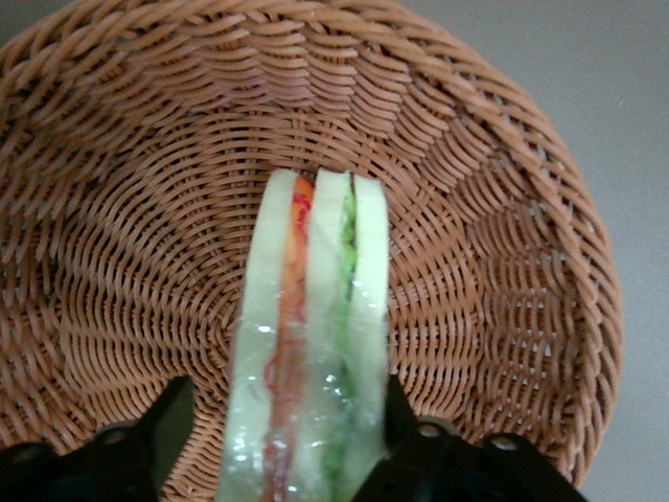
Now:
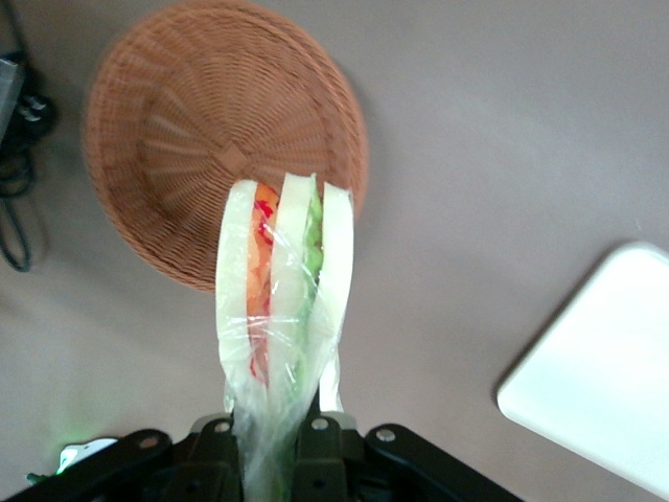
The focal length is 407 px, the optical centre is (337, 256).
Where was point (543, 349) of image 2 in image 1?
out of view
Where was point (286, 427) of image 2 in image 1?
moved
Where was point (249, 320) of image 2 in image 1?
moved
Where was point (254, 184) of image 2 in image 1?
moved
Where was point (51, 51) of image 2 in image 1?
out of view
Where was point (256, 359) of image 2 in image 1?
moved
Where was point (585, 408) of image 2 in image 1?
out of view
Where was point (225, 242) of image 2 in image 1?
moved
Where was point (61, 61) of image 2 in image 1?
out of view
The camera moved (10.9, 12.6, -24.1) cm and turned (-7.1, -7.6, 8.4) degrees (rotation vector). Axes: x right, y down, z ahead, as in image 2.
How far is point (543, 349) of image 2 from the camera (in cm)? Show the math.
Match in image 1: out of view, so can't triangulate
Estimated depth ≈ 49.5 cm
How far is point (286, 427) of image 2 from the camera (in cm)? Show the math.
Match in image 1: it moved, so can't triangulate
Estimated depth ≈ 11.8 cm
